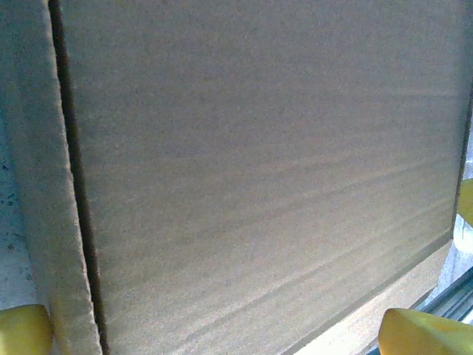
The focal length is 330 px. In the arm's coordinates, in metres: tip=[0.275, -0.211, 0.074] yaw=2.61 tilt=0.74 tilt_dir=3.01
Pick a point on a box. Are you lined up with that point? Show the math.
Box: at (260, 187)
Where the gripper would land if lowered straight down: (141, 276)
Offset right in the image ~ 0.060 m
Offset up in the image ~ 0.028 m
Image right, in the arm's axes = (cos(yaw), sin(yaw)) = (cos(2.61), sin(2.61)) = (-0.862, 0.507)
Image up, in the arm's axes = (-sin(yaw), cos(yaw)) = (-0.507, -0.862)
Move = offset right * image right + offset up * image up = 0.060 * (-0.862, 0.507) + 0.028 * (-0.507, -0.862) = (-0.066, 0.006) m
Goal = tip + move = (0.275, -0.211) + (-0.066, 0.006) = (0.209, -0.205) m
Distance to move = sqrt((-0.066)**2 + 0.006**2) = 0.066 m
Lined up (within 0.02 m)? 0.066 >= 0.02, so no
